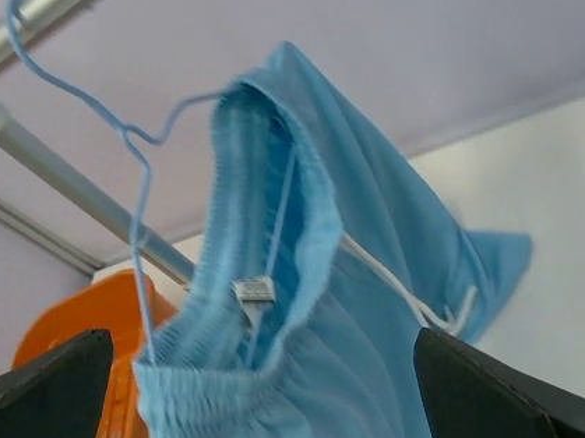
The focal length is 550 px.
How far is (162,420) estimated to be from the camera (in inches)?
10.38

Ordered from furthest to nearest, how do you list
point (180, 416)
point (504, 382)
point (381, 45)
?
point (381, 45), point (180, 416), point (504, 382)

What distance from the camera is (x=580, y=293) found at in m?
0.53

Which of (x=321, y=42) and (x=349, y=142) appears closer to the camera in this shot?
(x=349, y=142)

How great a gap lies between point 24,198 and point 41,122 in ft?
0.71

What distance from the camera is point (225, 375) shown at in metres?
0.27

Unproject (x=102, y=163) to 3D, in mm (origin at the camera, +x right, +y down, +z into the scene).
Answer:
(-301, -87, 863)

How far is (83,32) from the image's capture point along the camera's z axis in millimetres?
672

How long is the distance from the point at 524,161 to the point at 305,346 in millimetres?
423

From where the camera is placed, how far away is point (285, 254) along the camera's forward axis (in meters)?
0.40

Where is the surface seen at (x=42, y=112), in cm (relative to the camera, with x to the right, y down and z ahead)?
(-36.0, -15.4, 78.5)

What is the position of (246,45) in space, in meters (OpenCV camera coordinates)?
(-0.056, -0.206, 0.670)

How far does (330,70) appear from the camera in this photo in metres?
0.69

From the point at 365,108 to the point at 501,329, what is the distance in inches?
13.18

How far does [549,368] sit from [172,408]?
0.38 meters

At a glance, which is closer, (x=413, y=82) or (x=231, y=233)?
(x=231, y=233)

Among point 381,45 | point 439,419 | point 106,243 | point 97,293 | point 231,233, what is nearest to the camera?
point 439,419

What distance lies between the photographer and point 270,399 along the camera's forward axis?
1.012 feet

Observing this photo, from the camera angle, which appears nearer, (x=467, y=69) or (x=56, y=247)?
(x=467, y=69)

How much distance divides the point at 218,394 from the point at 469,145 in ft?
1.79

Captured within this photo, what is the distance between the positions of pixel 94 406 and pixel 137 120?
0.70 meters

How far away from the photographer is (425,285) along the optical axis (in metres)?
0.58

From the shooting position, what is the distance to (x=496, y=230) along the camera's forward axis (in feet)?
2.02
